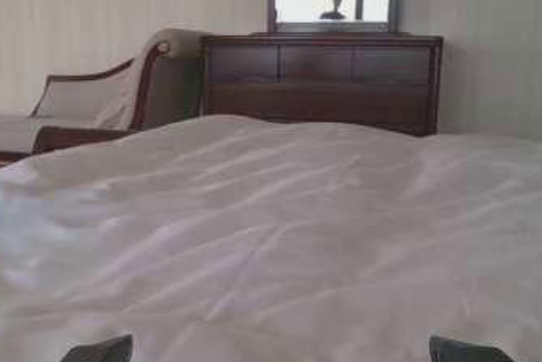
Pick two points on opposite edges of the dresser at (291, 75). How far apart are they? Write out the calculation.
Real size ≈ 112.2 cm
Edges: (204, 70), (438, 86)
Apparent size = √((438 − 204)² + (86 − 70)²) = 235 px
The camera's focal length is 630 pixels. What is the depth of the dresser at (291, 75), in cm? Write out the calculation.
Distance from the camera = focal length × real size ÷ apparent size = 630 × 112.2 ÷ 235 = 300.8 cm
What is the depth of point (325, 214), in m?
0.693
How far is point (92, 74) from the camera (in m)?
3.728
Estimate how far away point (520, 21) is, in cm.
313.1
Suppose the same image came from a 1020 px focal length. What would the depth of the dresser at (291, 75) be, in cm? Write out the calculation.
Distance from the camera = focal length × real size ÷ apparent size = 1020 × 112.2 ÷ 235 = 487.0 cm
